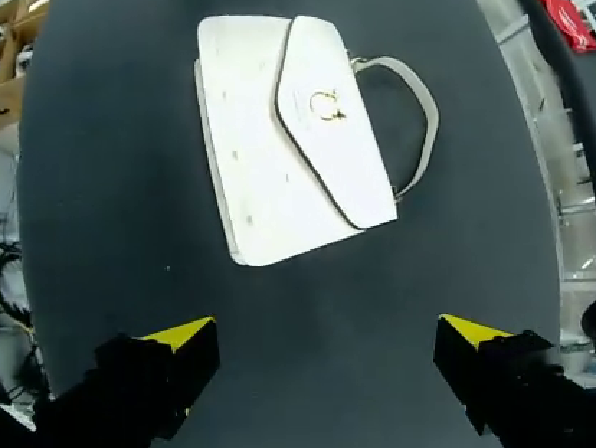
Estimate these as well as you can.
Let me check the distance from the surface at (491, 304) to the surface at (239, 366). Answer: 0.303 m
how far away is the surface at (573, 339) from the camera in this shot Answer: 0.680 m
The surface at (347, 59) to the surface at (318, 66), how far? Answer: 0.039 m
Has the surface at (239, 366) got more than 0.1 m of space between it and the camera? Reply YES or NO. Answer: YES
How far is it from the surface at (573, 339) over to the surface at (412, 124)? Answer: 1.054 m
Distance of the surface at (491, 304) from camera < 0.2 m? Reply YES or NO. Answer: NO
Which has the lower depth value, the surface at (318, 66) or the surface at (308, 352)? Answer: the surface at (318, 66)
